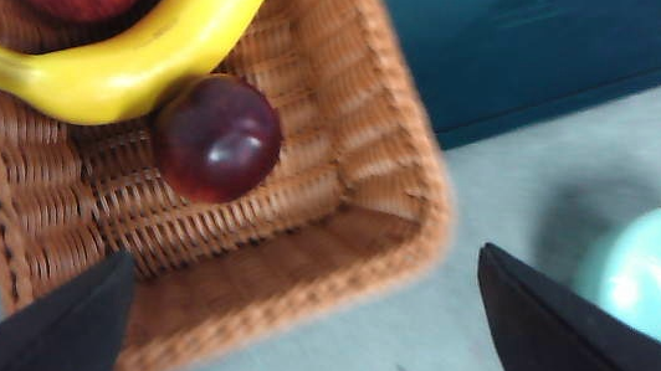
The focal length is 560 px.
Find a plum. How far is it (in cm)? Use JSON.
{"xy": [219, 138], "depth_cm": 24.4}
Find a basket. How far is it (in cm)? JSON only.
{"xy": [399, 202], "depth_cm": 27.8}
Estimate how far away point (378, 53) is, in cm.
27.9
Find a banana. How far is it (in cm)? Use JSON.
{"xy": [177, 15], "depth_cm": 27.6}
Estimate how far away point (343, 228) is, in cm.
29.5
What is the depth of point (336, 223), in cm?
30.2
